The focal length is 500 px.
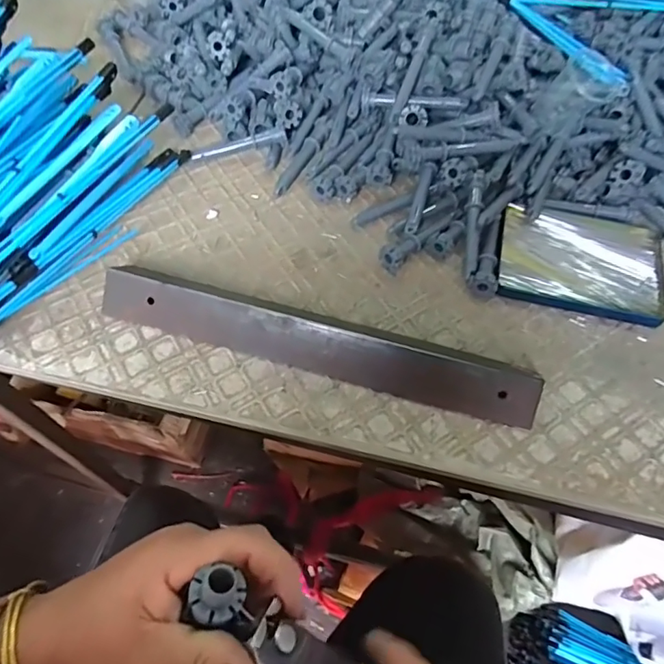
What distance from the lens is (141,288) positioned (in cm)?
36.4

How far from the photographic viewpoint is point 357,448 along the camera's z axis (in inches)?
13.03

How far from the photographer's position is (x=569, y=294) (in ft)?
1.309

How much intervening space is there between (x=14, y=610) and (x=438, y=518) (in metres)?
0.821

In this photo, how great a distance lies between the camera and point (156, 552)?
221 mm

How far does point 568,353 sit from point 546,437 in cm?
7.1

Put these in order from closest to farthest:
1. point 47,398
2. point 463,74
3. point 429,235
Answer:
point 429,235 < point 463,74 < point 47,398

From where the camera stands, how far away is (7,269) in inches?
14.03

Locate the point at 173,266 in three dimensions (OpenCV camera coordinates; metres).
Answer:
(-0.127, -0.052, 0.399)

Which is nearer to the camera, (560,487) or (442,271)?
(560,487)

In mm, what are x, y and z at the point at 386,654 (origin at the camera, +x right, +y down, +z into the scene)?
(25, 151, 230)

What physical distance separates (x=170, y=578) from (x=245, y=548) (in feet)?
0.112

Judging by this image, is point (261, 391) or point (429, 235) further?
point (429, 235)

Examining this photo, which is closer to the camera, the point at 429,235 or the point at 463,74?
the point at 429,235

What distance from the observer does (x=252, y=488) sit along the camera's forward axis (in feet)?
3.405

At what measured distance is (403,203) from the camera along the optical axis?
43.2 cm

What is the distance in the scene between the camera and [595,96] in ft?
1.436

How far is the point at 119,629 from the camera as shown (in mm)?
206

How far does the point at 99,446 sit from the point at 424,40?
993 mm

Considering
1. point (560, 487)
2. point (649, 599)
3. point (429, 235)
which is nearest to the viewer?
point (560, 487)

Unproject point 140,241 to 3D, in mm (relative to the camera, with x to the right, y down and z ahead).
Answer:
(-158, -74, 412)

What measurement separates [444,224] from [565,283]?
107 millimetres

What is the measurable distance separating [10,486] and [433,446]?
102.4cm
